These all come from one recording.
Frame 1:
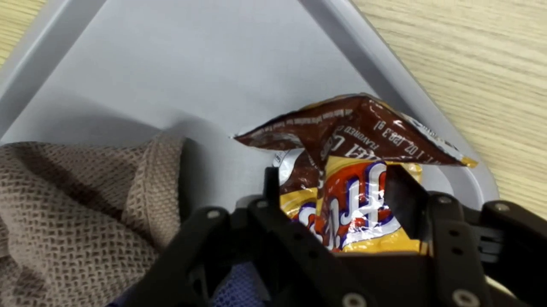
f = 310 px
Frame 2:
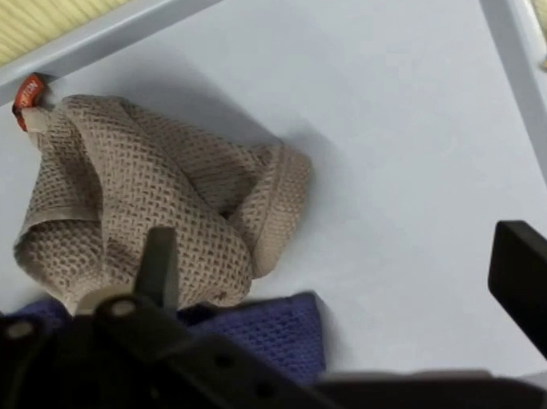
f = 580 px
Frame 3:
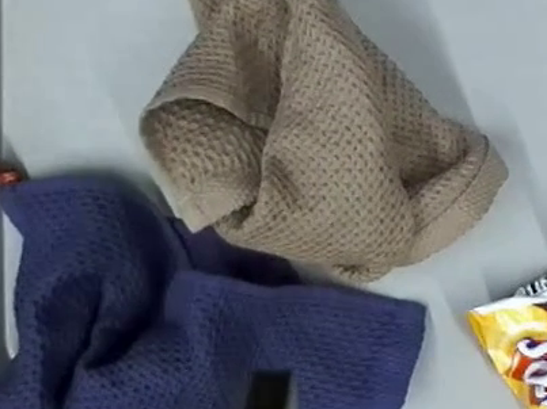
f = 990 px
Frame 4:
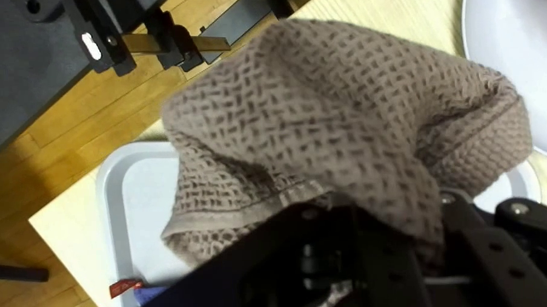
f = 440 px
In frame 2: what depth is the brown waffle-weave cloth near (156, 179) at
Around 28.7 centimeters.

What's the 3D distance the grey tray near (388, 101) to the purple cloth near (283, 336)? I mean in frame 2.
Around 15.2 centimeters.

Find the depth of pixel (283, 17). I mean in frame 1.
Around 19.1 centimeters.

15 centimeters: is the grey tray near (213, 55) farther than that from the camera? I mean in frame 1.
Yes.

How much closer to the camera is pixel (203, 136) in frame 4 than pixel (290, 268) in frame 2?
22.3 centimeters.

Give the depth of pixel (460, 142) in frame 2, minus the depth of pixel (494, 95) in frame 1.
14.5 centimeters.

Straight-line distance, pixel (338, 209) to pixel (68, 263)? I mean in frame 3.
Around 14.9 centimeters.

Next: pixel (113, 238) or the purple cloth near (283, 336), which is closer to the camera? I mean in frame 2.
Pixel (113, 238).

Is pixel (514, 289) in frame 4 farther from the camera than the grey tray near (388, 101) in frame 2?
No.

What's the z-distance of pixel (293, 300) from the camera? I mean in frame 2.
Around 36.5 centimeters.

